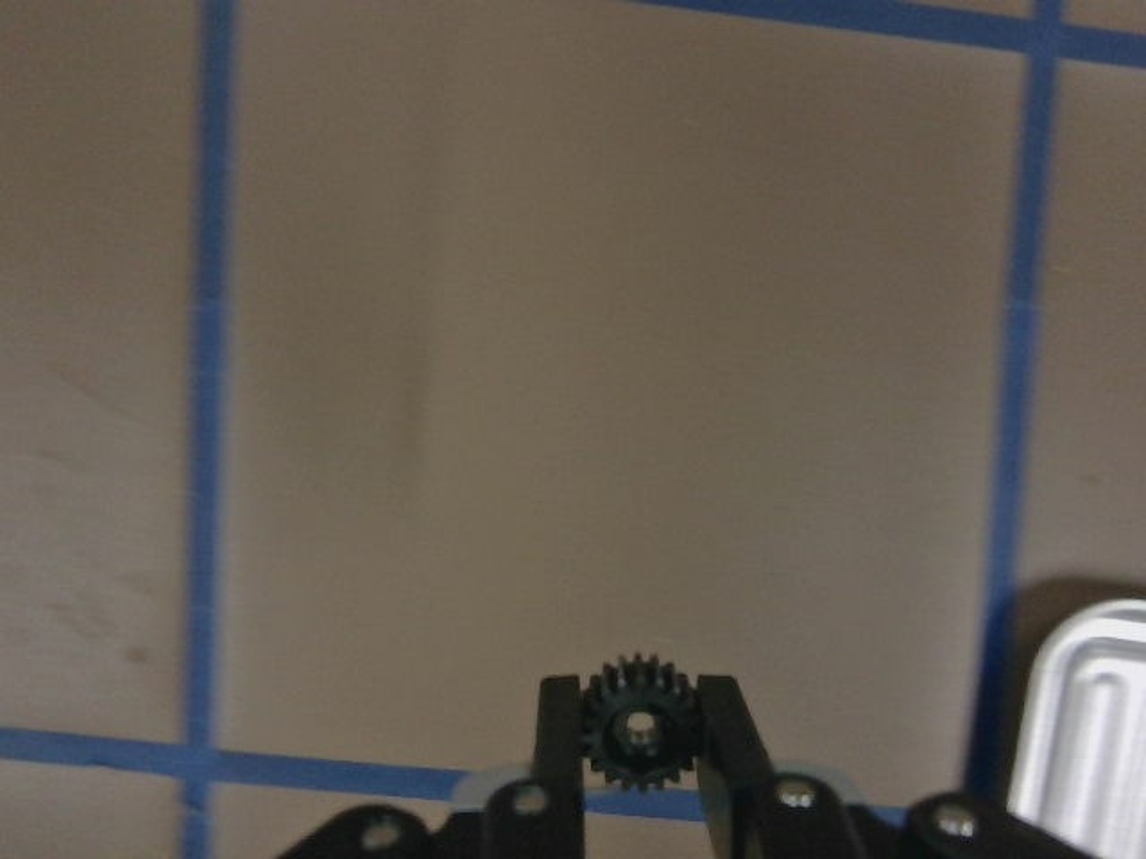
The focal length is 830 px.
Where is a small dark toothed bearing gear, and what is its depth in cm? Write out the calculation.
Location: (638, 705)
Endpoints: (640, 655), (640, 790)
Size in pixels = 790 - 655 = 135 px
Real size ≈ 2.3 cm
Distance from the camera = focal length * real size / size in pixels = 830 * 2.3 / 135 = 14.1 cm
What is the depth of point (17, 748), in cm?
25.4
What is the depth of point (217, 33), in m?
0.23
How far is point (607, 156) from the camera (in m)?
0.23
